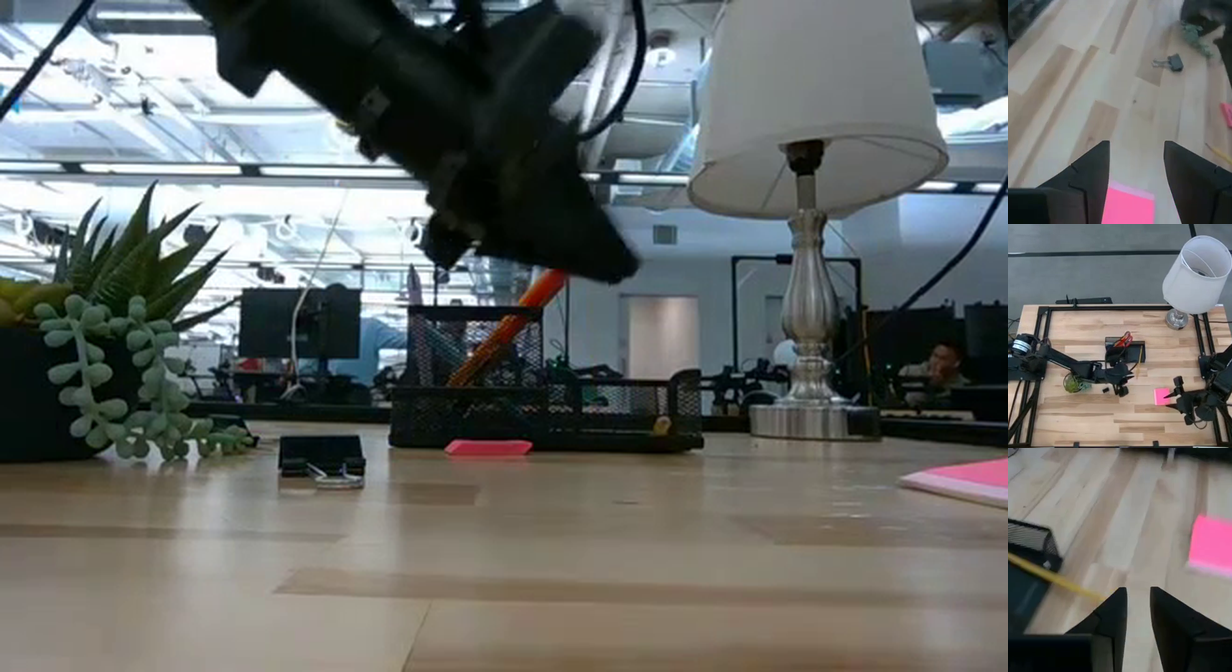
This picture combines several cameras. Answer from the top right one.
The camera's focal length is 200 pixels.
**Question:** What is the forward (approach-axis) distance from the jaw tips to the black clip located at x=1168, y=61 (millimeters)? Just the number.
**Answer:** 294

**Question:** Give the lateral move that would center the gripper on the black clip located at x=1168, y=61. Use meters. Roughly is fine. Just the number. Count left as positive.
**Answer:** -0.08

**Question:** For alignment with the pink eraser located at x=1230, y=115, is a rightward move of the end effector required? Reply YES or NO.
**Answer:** YES

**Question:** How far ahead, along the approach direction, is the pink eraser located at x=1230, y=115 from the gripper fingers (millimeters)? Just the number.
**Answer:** 232

